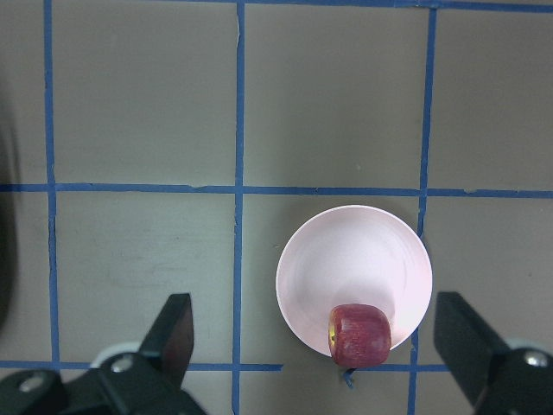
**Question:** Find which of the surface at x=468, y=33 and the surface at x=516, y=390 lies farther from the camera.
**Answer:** surface at x=468, y=33

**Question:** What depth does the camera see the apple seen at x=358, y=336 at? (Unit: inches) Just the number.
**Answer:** 18.1

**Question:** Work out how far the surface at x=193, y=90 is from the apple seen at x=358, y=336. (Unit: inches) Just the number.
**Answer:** 14.1

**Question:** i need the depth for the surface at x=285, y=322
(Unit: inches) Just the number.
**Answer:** 21.2

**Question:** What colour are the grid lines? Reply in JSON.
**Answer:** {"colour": "blue"}

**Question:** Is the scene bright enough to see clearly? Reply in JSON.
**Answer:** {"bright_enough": true}

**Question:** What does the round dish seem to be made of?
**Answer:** Probably plastic or ceramic

